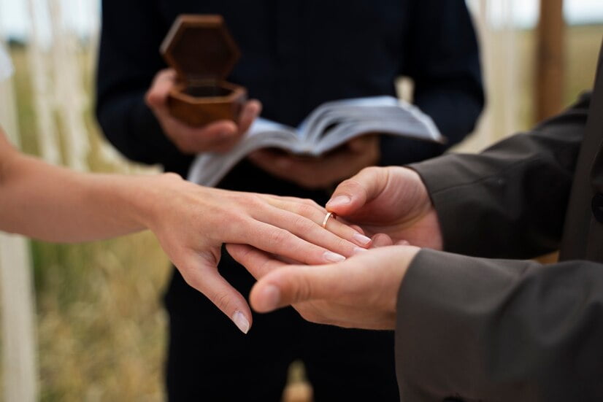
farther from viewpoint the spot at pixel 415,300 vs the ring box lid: The ring box lid.
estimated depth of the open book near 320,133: 104.2 centimeters.
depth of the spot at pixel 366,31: 113.5 centimeters.
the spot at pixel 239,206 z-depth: 83.2 centimeters.
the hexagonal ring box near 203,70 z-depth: 105.4 centimeters.
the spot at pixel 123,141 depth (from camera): 115.2 centimeters.
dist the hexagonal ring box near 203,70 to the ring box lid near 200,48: 2.9 centimeters.
